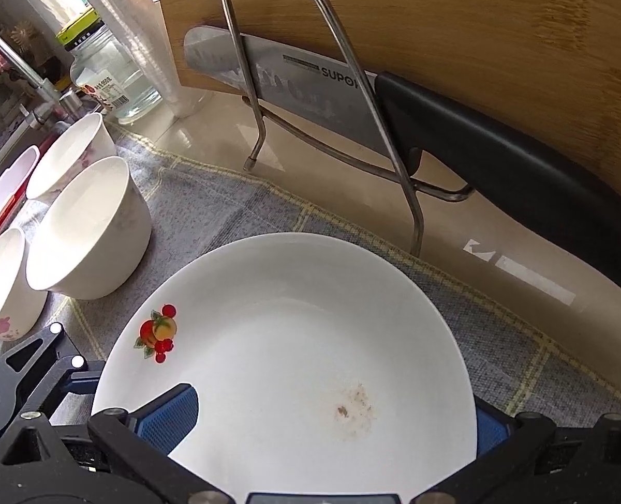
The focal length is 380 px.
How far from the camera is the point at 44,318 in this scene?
282 mm

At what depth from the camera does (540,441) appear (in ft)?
0.22

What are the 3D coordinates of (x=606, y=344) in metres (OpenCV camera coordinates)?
(0.131, 0.036, 0.130)

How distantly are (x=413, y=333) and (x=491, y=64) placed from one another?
0.10 metres

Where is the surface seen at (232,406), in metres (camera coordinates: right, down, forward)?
(-0.038, 0.074, 0.174)

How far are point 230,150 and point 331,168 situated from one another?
0.10m

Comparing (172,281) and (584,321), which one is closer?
(584,321)

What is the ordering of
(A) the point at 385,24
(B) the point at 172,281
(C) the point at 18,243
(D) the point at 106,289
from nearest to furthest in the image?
1. (A) the point at 385,24
2. (B) the point at 172,281
3. (D) the point at 106,289
4. (C) the point at 18,243

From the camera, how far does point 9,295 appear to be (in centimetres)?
24.0

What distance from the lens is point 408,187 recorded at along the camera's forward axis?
0.528ft

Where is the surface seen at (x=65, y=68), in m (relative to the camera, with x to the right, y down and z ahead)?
(-0.643, -0.510, 0.789)

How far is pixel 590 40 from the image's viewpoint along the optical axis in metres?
0.08

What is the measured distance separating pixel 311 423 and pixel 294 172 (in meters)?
0.16

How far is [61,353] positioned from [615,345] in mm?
289

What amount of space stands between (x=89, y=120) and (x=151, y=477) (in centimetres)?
39.8

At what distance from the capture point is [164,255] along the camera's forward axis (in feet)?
0.83

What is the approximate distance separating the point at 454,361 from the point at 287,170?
0.563 ft

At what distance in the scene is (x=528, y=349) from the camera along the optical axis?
0.468 ft

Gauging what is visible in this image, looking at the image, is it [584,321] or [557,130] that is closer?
[557,130]

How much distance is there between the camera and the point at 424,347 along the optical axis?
134 millimetres

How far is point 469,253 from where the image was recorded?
178 mm

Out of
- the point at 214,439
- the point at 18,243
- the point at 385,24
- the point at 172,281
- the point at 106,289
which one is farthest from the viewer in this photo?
the point at 18,243
